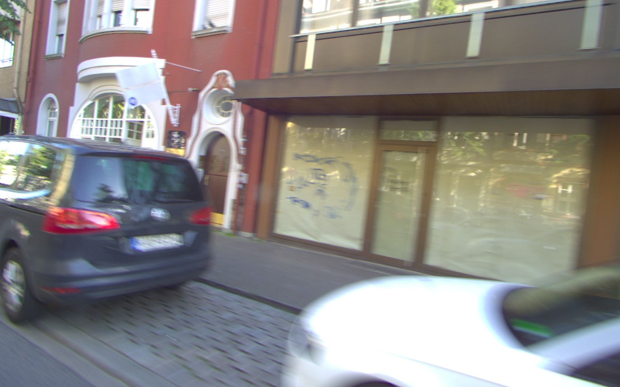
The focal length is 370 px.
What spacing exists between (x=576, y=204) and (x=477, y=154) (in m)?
1.57

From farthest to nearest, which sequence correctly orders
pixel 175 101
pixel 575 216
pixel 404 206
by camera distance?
1. pixel 175 101
2. pixel 404 206
3. pixel 575 216

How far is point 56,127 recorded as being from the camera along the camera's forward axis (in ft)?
43.7

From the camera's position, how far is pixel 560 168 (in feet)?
18.6

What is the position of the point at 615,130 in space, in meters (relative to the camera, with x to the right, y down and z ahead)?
(4.35, -0.86, 5.31)

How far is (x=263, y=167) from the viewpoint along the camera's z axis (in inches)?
335

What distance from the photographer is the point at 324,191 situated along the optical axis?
25.2 feet

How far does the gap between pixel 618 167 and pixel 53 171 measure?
690 cm

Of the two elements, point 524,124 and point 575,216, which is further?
point 524,124

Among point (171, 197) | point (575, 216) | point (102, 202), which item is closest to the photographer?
point (102, 202)

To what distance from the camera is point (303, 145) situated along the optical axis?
8016 millimetres

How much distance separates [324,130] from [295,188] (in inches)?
53.3

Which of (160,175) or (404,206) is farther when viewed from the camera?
(404,206)

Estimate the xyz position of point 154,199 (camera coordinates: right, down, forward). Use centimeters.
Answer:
(-149, 6, 350)

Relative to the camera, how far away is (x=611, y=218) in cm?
527

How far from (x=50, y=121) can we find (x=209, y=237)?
1364 cm

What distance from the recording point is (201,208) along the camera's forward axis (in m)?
4.10

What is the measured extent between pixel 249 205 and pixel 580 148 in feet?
20.4

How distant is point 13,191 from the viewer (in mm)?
3433

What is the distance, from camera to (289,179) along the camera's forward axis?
816cm

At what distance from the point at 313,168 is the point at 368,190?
1.33m

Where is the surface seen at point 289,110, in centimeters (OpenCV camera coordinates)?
(-45, -170, 786)

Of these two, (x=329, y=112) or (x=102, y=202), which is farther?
(x=329, y=112)
